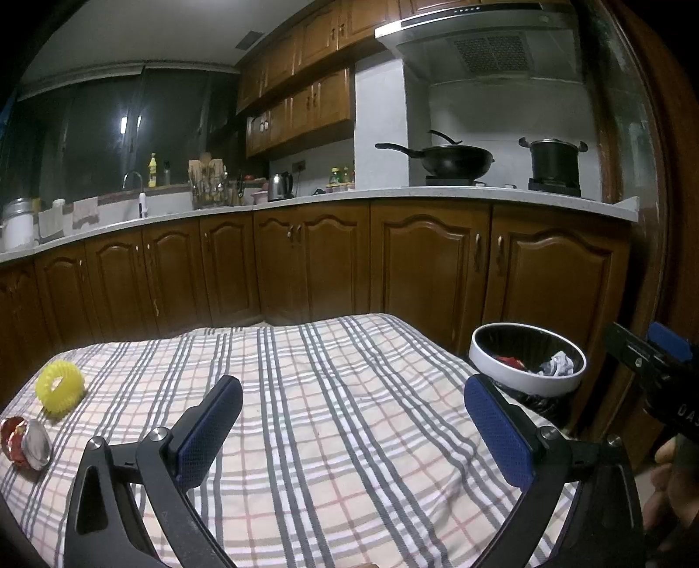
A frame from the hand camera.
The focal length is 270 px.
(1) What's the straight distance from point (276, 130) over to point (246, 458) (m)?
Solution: About 2.022 m.
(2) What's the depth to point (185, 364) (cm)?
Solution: Depth: 37.0 cm.
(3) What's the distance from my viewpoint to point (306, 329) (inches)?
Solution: Roughly 19.5 in.
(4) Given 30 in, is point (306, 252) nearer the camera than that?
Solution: no
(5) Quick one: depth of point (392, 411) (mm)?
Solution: Around 288 mm.
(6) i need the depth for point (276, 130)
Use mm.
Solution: Roughly 1636 mm.
